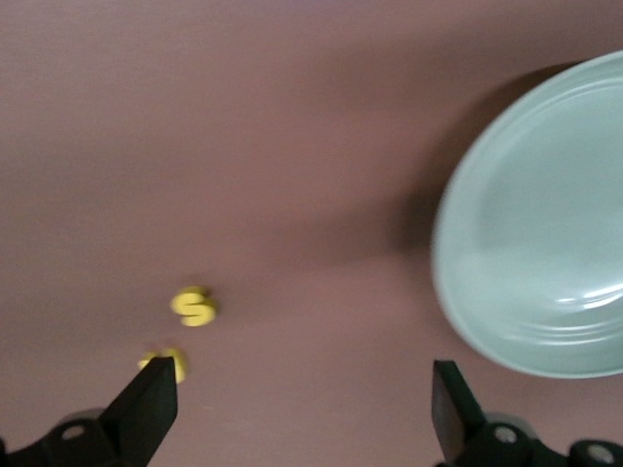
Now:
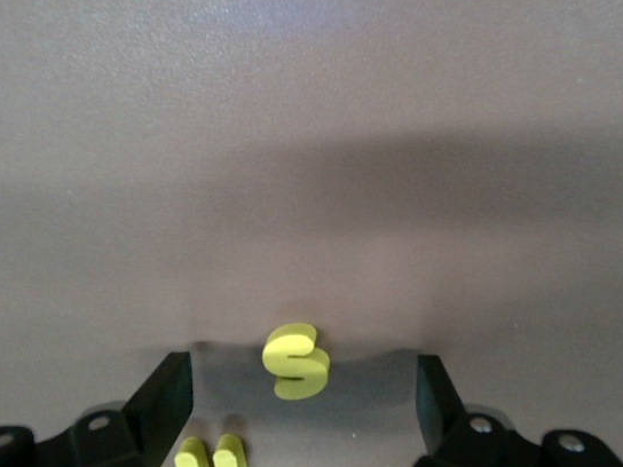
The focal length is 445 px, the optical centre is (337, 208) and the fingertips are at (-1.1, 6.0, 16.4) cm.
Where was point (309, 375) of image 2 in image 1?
[203, 313]
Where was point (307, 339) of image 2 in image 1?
[198, 294]
